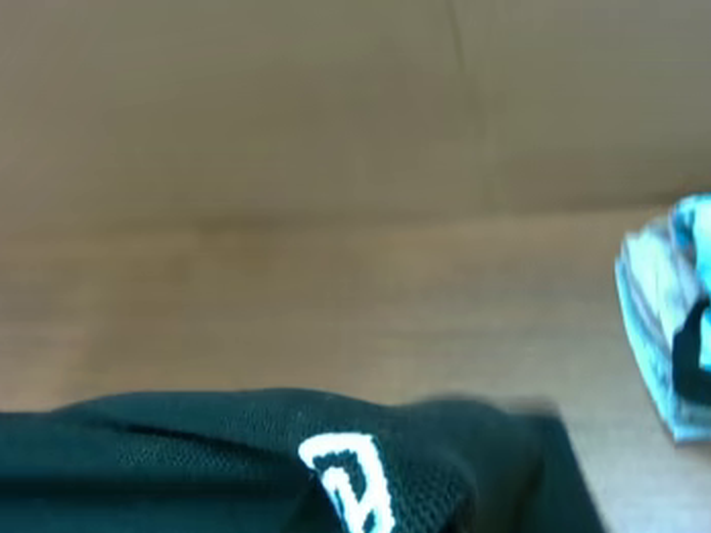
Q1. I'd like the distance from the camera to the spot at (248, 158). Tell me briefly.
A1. The camera is 77.1 centimetres from the spot at (248, 158).

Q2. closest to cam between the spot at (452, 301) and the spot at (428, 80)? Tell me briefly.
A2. That would be the spot at (428, 80).

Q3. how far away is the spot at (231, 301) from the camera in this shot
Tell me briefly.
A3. 82.8 centimetres.

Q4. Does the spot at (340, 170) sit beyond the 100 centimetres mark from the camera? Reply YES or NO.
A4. NO

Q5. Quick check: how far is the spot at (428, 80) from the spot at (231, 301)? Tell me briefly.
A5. The distance is about 37.2 centimetres.

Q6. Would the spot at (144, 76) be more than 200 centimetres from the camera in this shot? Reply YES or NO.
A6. NO

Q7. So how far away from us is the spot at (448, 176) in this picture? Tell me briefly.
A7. 73.9 centimetres, roughly.

